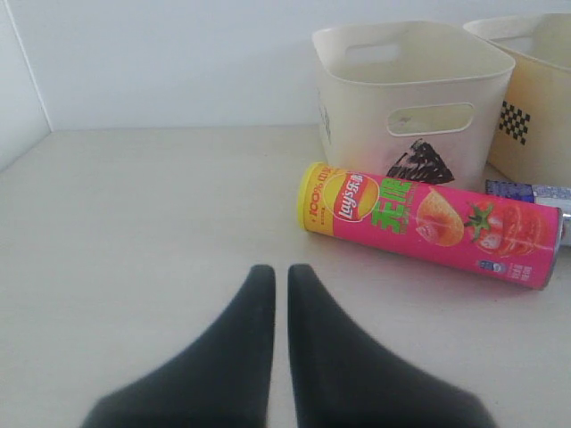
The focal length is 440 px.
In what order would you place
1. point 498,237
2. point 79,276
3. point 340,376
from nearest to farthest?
point 340,376, point 498,237, point 79,276

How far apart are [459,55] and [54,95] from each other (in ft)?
1.978

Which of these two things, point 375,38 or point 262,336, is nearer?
point 262,336

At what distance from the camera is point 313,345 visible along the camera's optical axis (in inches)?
2.97

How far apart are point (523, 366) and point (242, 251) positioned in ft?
0.832

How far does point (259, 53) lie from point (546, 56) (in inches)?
15.53

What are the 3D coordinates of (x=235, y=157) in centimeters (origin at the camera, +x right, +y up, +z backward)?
(-6.9, 5.2, -61.9)

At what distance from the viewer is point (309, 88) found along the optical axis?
668 millimetres

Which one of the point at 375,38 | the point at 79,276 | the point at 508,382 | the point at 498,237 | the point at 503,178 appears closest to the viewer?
the point at 508,382

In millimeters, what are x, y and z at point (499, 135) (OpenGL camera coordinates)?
(244, 67, -502)

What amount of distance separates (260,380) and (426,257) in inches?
13.76

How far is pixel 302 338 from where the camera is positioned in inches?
3.27

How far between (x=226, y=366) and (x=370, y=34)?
60.3 cm

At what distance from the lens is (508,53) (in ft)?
1.542

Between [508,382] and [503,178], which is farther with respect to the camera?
[503,178]

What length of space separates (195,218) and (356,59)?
0.331m

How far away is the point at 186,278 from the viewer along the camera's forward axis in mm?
409

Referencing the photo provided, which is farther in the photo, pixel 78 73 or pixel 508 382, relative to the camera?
pixel 78 73

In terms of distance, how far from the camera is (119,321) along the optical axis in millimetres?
371

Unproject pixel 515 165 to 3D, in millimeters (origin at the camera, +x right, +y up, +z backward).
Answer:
(254, 32, -487)

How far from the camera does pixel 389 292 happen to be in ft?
1.245

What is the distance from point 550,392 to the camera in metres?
0.294

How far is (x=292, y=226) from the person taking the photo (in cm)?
47.0
